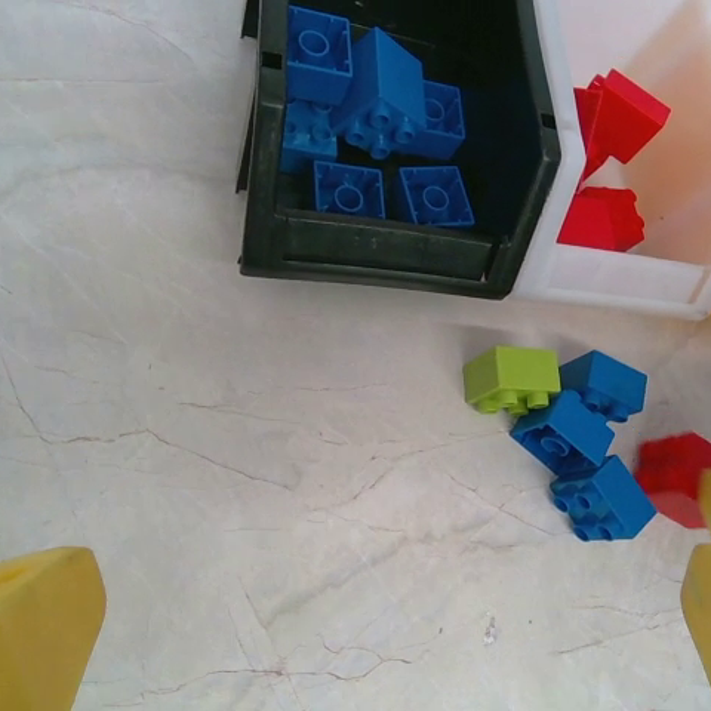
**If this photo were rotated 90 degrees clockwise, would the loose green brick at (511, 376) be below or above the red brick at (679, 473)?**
above

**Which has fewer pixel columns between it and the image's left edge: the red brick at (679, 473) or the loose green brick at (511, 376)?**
the loose green brick

